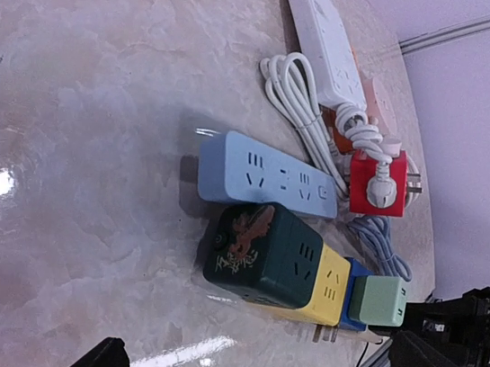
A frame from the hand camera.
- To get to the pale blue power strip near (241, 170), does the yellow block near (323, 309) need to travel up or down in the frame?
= up
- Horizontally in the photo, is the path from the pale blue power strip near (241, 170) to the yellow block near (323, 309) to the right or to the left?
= right
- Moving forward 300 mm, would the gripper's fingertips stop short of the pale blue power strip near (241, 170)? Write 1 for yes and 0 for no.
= 0
